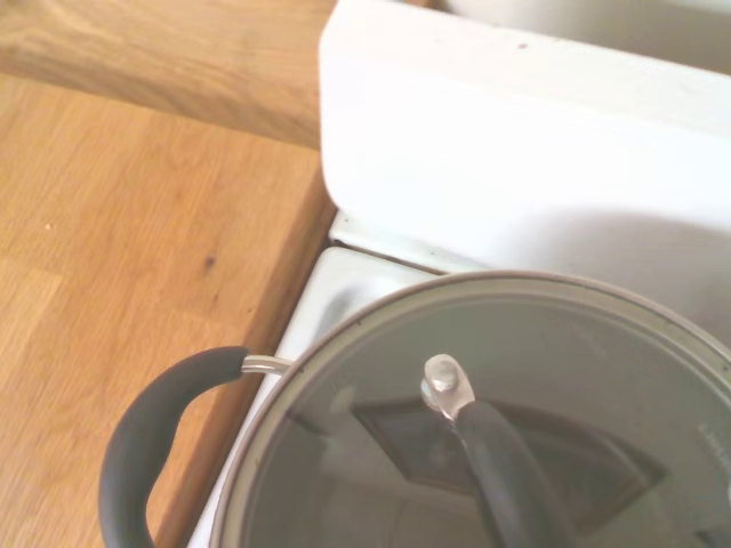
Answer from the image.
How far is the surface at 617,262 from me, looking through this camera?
Depth: 292 millimeters.
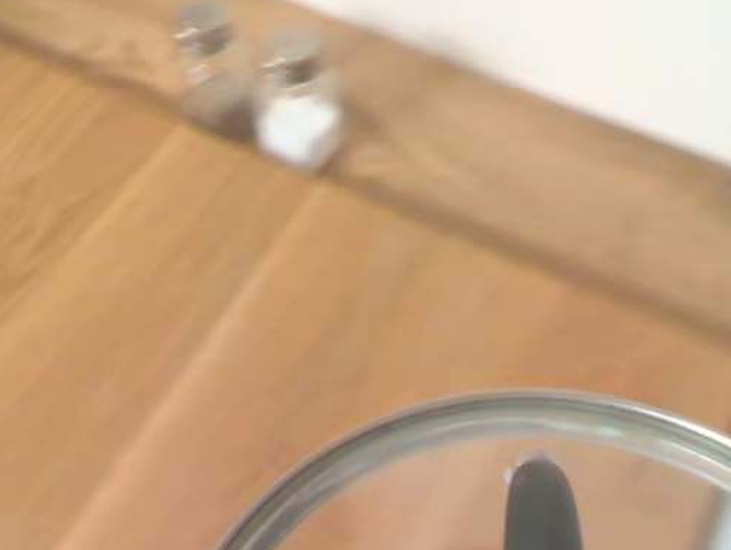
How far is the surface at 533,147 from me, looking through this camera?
Depth: 547 millimeters.
